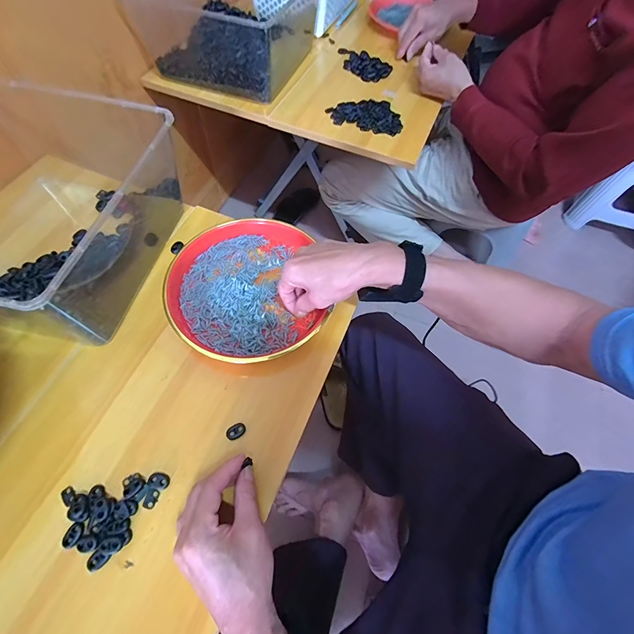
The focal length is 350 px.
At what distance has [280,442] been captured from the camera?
39.5cm

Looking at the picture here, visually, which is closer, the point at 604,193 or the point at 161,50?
the point at 161,50

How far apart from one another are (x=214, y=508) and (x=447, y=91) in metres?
0.763

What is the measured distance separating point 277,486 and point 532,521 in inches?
10.82

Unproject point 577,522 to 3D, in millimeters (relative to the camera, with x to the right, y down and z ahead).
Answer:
(239, 188, 317)

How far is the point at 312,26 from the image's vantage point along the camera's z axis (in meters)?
0.752

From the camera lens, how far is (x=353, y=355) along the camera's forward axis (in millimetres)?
637

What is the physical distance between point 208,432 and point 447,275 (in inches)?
12.21

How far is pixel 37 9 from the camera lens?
48.4 cm

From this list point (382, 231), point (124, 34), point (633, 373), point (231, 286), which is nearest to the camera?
point (633, 373)

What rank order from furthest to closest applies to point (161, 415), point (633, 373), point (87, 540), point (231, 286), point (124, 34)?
point (124, 34)
point (231, 286)
point (161, 415)
point (87, 540)
point (633, 373)

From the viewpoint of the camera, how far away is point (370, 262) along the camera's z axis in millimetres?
359

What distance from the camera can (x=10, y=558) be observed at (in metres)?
0.326

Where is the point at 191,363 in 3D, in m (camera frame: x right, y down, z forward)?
(-0.156, 0.057, 0.429)

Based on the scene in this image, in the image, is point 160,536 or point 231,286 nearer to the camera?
point 160,536

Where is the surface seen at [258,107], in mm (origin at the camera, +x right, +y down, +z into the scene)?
(-111, -399, 660)

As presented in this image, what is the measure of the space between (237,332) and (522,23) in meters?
0.869

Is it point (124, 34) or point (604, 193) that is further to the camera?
point (604, 193)

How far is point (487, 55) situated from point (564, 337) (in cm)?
151.7

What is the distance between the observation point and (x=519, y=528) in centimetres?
37.8

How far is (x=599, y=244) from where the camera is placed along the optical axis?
1087 millimetres

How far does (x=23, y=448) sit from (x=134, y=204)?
339 millimetres

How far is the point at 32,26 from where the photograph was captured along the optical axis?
48.8cm
